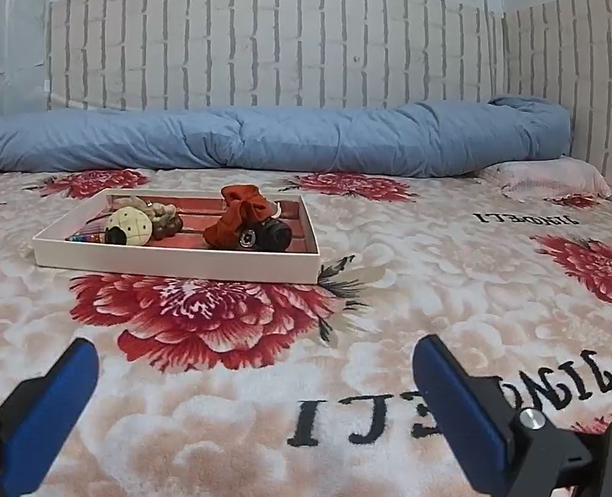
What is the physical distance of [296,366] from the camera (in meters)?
0.281

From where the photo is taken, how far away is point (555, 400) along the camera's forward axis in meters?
0.228

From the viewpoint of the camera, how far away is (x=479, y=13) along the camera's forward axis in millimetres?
1225

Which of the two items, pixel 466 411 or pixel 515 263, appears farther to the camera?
pixel 515 263

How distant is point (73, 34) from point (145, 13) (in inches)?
12.03

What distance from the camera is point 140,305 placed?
0.333 m

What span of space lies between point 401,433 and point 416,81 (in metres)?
1.374

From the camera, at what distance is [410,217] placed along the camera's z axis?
2.064ft

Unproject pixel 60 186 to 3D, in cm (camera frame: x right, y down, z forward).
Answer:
(-54.6, -13.5, 72.4)

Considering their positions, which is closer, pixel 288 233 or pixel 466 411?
pixel 466 411

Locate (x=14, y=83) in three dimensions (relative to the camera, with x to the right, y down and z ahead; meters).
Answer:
(-1.135, -0.650, 1.085)

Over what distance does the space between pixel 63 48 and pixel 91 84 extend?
0.204m

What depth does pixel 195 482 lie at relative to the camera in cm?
16.9

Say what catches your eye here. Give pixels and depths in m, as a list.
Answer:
- rust-red scrunchie [244,216]: 0.438 m

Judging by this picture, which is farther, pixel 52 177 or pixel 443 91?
pixel 443 91

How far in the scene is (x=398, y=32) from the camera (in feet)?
4.061

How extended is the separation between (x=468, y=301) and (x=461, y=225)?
0.891 feet

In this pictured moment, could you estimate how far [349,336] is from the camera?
12.69 inches
